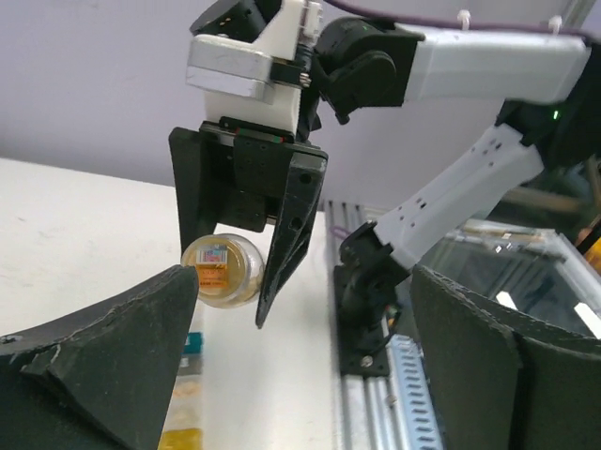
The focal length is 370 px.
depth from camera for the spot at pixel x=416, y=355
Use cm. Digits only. 51.9
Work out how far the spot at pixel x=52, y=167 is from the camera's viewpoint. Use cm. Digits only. 70.0
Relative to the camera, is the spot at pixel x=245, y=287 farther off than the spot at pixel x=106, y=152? no
